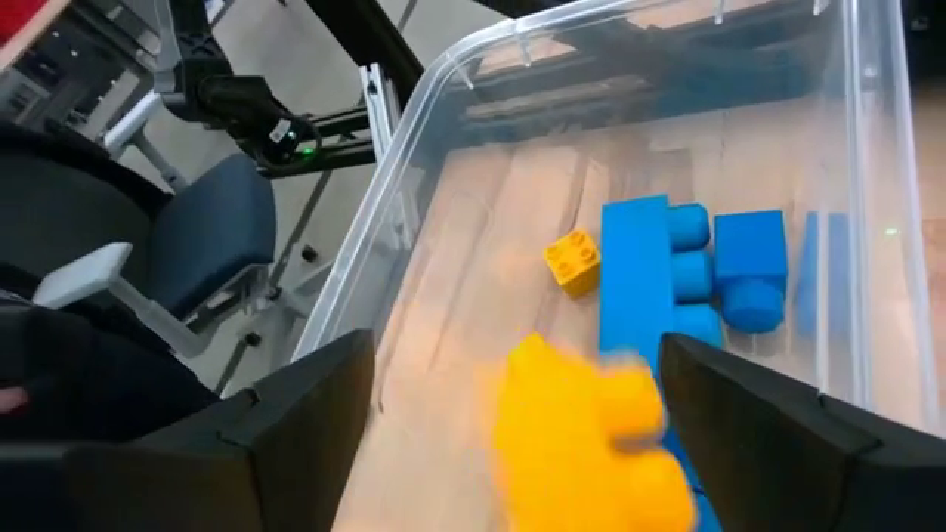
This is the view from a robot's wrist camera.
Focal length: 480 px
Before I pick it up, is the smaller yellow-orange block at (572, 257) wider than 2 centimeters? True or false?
true
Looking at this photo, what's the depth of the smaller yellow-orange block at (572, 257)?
~303 millimeters
